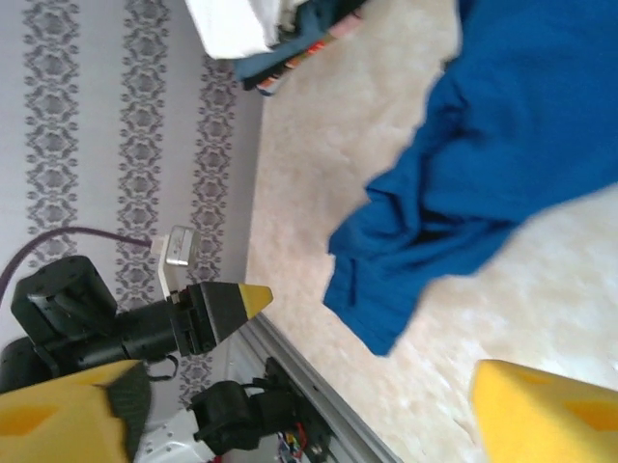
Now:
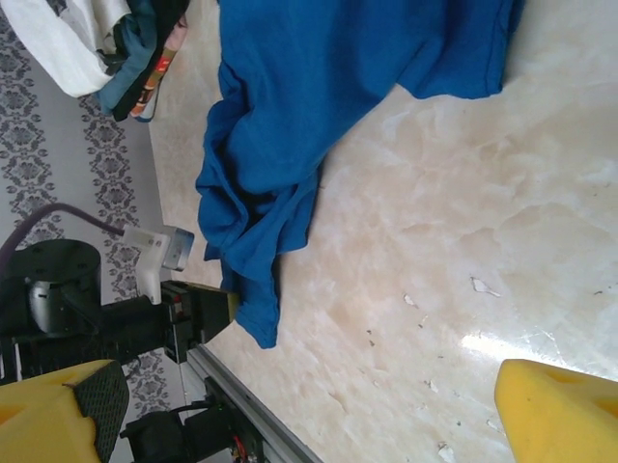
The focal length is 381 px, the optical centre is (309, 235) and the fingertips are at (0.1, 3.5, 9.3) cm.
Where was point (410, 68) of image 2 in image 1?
out of view
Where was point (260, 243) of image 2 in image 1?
[430, 263]
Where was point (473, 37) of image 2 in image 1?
out of view
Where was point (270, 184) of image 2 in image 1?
[470, 211]
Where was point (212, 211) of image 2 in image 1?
[381, 217]
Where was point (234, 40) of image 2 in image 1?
[484, 62]
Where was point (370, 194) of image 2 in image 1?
[595, 250]
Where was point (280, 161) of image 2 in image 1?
[504, 196]
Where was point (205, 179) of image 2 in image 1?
[384, 185]
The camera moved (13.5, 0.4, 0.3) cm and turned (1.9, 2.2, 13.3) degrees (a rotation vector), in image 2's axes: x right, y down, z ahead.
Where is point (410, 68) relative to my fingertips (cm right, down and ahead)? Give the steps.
In image 1: out of view, so can't triangulate
Depth by eye ≈ 18.3 cm
Right of the camera = (x − centre x) × depth / focal length = (410 − 309) × 18.3 / 381 = 4.9 cm
Down from the camera = (y − centre y) × depth / focal length = (68 − 235) × 18.3 / 381 = -8.0 cm
From the fingertips = (right, down, depth) − fingertips = (4.9, -8.0, 18.3) − (0.1, 3.5, 9.3) = (4.8, -11.5, 9.0) cm
If I closed now, would that point be between the fingertips? no
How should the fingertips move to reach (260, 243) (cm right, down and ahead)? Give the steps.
In image 1: (430, 263)
Lens distortion: small
Without the rotation = (430, 263) rotated by (-1.9, -2.2, -13.3) degrees = (419, 249)
Disparity in x = 419 − 260 = 159 px
Pixels from centre = 419 − 309 = 110 px
Depth = (focal length × move right − pixels from centre × move ahead) / disparity = (381 × 13.5 − 110 × 0.3) / 159 = (5143.5 − 33) / 159 = 5110.5 / 159 = 32.1 cm
Right of the camera = (x − centre x) × depth / focal length = (260 − 309) × 32.1 / 381 = -4.1 cm
Down from the camera = (y − centre y) × depth / focal length = (243 − 235) × 32.1 / 381 = 0.7 cm
From the fingertips = (right, down, depth) − fingertips = (-4.1, 0.7, 32.1) − (0.1, 3.5, 9.3) = (-4.2, -2.8, 22.8) cm
If I closed now, would that point be between the fingertips? no
